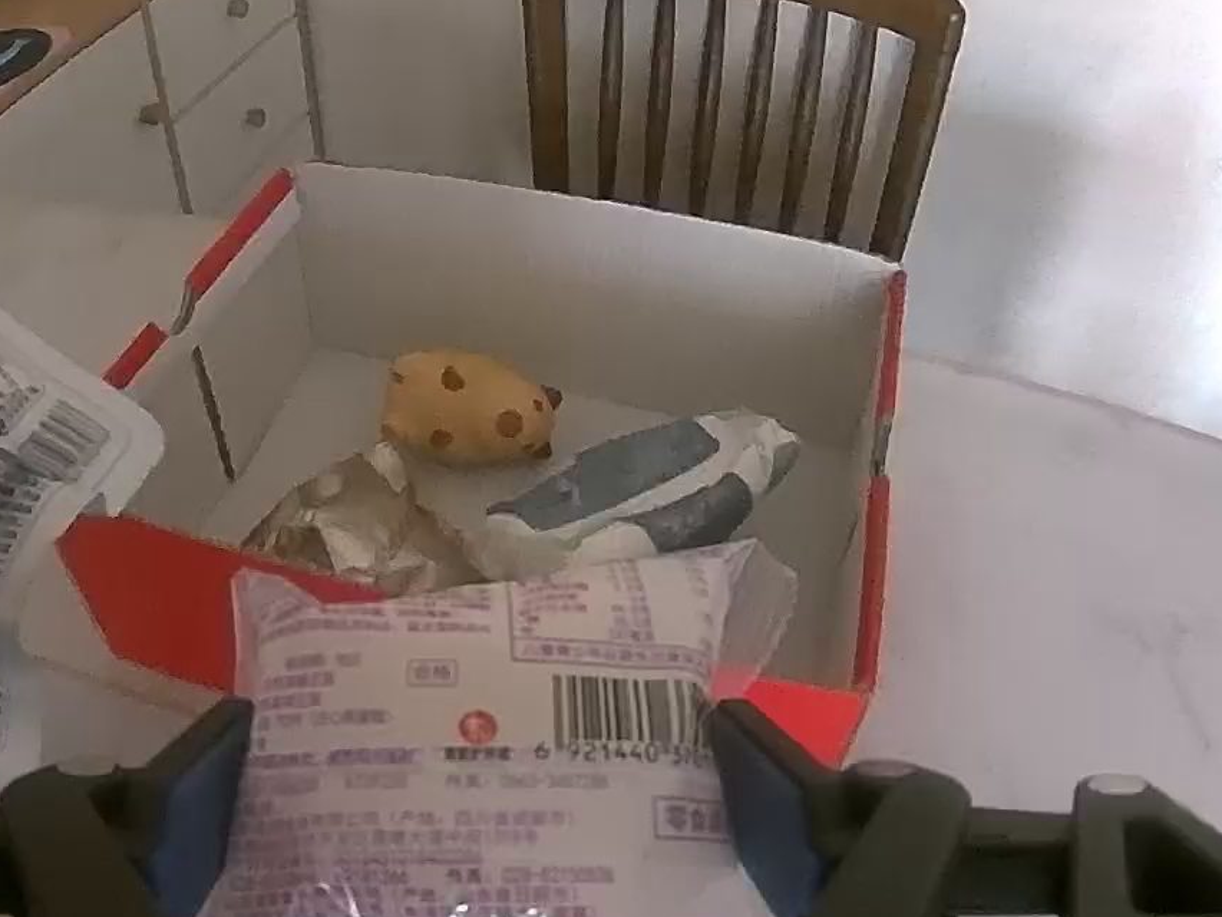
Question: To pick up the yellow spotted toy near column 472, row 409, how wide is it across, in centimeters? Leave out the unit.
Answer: 5.0

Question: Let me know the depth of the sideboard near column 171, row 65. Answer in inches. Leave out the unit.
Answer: 37.6

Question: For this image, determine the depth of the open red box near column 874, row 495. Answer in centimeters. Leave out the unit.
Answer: 33.2

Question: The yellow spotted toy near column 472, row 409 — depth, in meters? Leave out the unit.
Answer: 0.455

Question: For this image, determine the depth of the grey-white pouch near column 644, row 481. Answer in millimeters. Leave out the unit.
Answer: 415

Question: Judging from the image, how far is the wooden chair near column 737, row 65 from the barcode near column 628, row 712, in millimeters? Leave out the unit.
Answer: 1093

